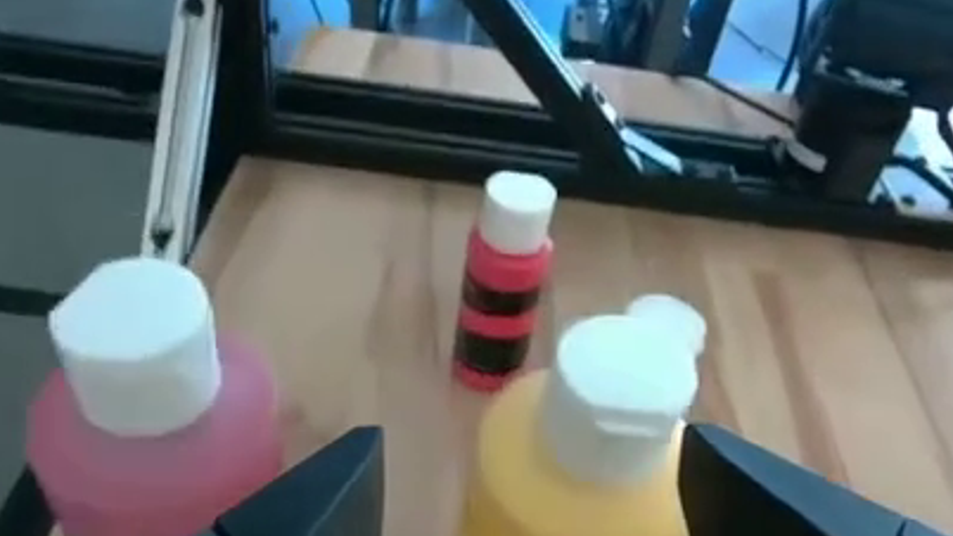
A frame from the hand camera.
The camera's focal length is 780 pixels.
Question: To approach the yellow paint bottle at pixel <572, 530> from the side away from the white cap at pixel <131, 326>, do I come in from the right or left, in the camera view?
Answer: Right

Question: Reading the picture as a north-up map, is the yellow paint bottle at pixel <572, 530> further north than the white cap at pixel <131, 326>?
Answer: No

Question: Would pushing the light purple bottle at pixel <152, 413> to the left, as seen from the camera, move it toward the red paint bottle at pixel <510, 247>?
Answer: No

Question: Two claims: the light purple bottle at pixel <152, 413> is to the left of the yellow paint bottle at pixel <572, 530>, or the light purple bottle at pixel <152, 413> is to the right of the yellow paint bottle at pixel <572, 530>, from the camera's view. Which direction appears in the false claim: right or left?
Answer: Right

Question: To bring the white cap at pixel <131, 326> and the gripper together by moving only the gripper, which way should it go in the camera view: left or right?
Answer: Left

